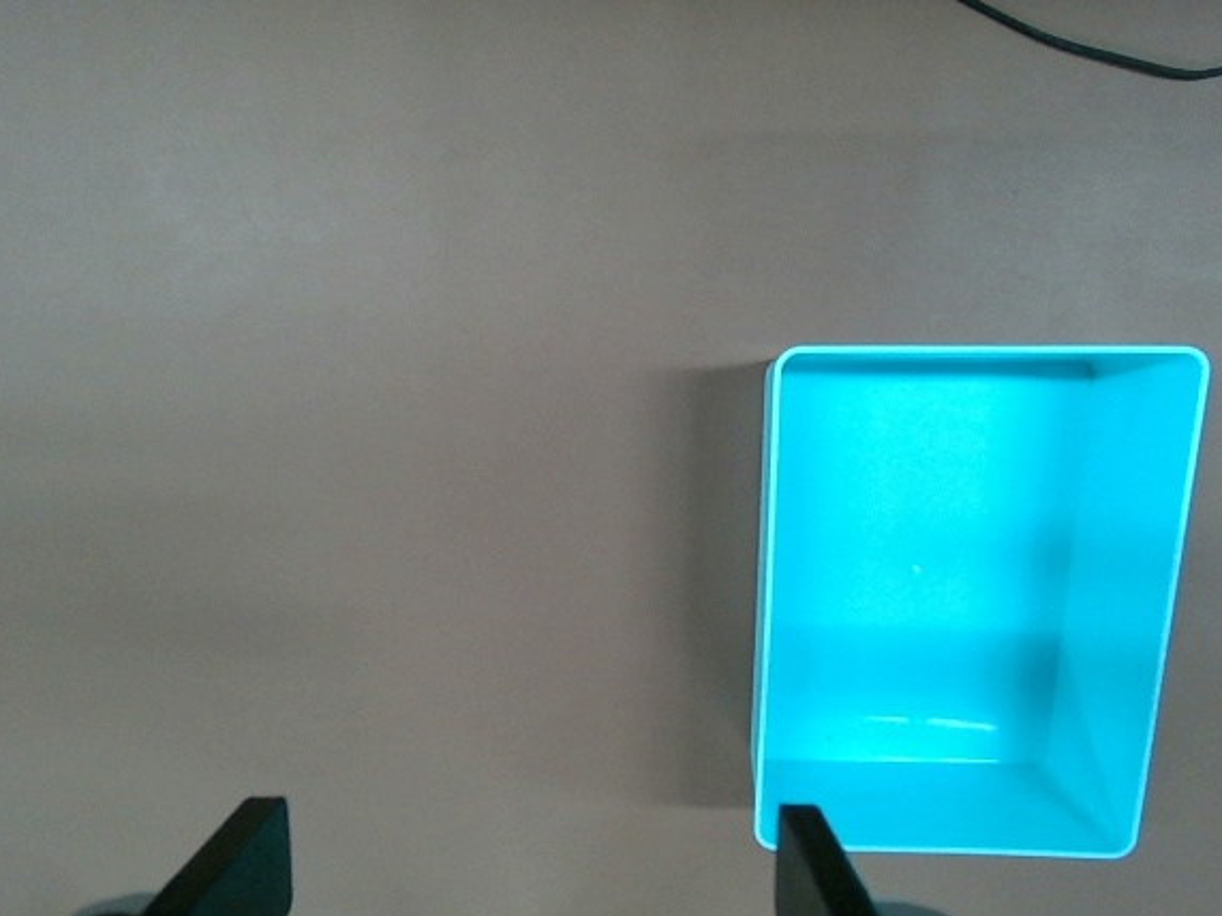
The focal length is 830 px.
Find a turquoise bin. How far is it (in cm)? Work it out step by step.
Pixel: (968, 568)
Edges: (968, 852), (988, 348)
Span in the image = sqrt((988 - 968)^2 + (852 - 348)^2) = 504 px
Physical span ≈ 31.2 cm
Depth = focal length * physical span / span in the image = 830 * 31.2 / 504 = 51.4 cm
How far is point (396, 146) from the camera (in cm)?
51.5
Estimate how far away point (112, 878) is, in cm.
64.1
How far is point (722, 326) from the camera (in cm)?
52.7
